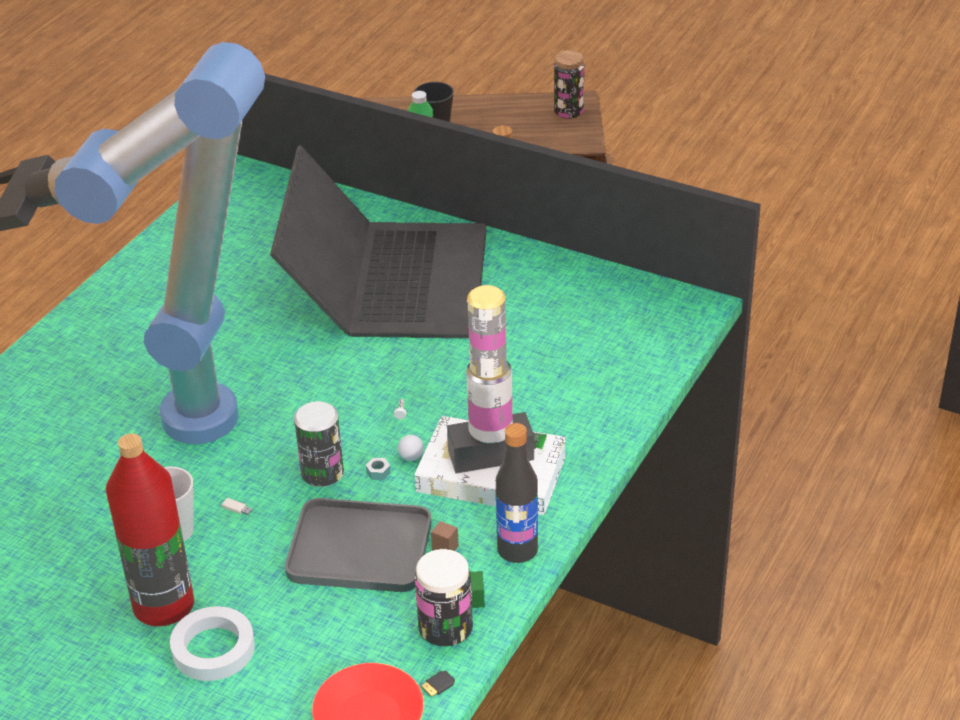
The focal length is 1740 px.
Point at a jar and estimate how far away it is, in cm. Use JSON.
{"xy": [443, 598], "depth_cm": 233.4}
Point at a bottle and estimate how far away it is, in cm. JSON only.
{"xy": [149, 536], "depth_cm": 233.3}
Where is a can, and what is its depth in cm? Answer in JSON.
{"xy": [487, 331], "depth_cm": 245.5}
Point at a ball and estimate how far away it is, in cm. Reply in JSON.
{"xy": [410, 447], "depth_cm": 266.8}
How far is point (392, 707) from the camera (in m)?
2.32
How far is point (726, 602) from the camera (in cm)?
363.8
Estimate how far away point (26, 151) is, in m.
5.06
